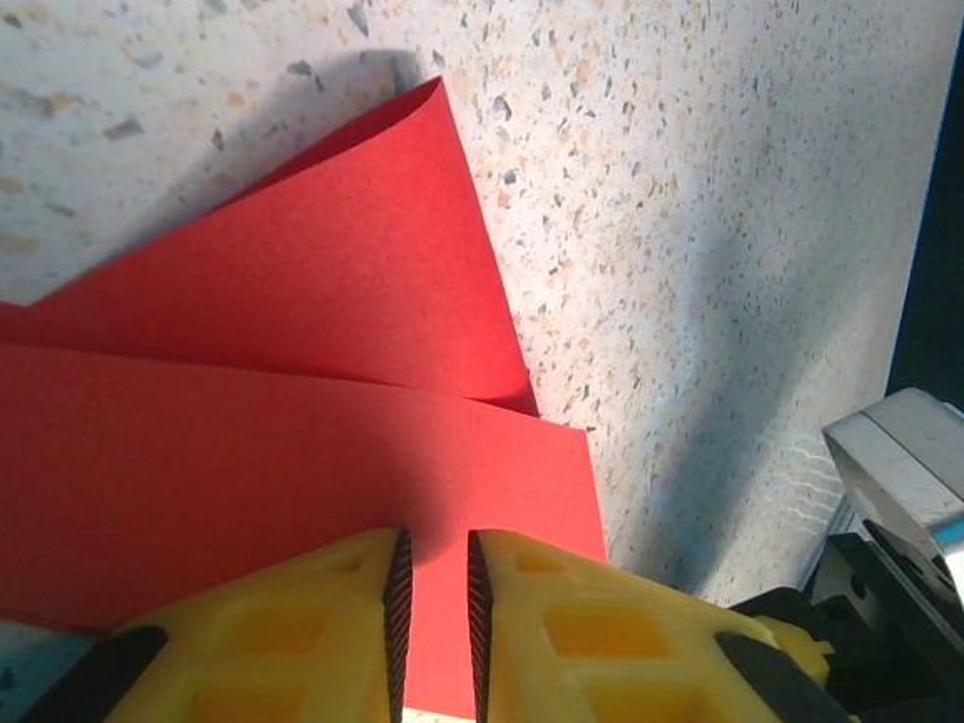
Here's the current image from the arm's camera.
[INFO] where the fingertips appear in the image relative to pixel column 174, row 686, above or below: above
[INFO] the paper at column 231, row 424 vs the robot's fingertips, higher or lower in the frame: higher
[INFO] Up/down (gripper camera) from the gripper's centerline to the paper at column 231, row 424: up
